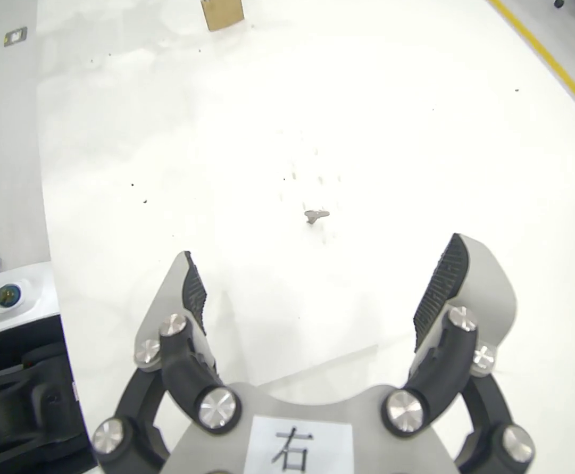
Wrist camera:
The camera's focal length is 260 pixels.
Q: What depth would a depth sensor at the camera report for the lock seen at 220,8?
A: Maybe 10.9 in.
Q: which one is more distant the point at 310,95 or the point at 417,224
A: the point at 310,95
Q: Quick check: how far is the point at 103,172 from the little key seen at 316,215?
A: It comes to 8.2 in.
